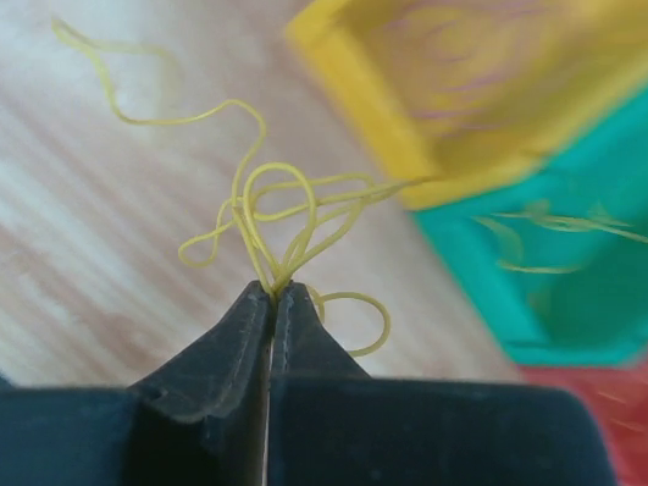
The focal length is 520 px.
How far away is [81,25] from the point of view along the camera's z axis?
0.879ft

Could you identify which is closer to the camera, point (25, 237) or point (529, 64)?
point (25, 237)

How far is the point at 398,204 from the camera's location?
32.8 cm

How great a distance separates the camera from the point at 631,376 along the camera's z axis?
1.233 ft

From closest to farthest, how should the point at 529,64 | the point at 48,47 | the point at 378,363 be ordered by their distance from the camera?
the point at 48,47 < the point at 529,64 < the point at 378,363

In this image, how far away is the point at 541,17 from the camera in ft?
1.019

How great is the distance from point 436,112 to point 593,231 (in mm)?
135

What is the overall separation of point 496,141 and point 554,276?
0.124 meters

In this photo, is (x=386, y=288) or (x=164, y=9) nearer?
(x=164, y=9)

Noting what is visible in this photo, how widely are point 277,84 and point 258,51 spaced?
21 millimetres

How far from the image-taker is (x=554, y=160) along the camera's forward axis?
251mm

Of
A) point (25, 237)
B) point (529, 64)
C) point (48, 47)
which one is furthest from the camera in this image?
point (529, 64)

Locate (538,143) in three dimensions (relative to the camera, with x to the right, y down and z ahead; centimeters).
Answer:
(9.9, -4.6, 24.8)

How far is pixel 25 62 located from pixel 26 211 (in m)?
0.082

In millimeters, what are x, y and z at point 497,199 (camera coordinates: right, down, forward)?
(84, -21, 260)

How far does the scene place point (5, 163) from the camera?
0.278 m

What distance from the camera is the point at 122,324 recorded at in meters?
0.314

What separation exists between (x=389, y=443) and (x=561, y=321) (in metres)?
0.323

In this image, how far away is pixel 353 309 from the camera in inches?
13.36

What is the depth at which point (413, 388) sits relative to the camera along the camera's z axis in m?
0.034

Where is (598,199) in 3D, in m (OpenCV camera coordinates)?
(0.175, -0.028, 0.345)

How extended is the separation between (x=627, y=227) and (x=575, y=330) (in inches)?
3.48
